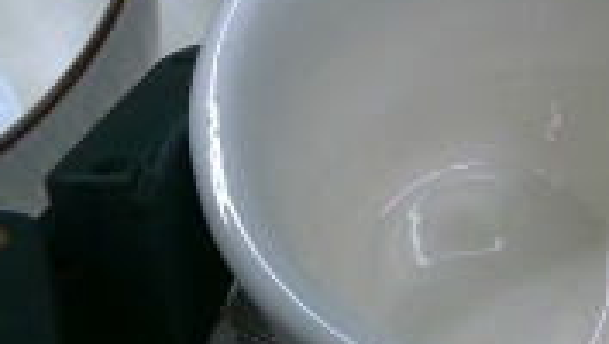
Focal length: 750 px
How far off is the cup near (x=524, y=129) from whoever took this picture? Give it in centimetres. That's 11.6 cm.
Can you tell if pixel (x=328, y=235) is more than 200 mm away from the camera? No.
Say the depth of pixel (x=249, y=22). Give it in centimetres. Approximately 8.6 cm.
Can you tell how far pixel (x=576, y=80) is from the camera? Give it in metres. It's roughly 0.106 m from the lens.
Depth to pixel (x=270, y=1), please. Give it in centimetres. I'd estimate 8.8 cm.
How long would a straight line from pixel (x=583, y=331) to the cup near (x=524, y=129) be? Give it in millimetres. 33 mm or so.
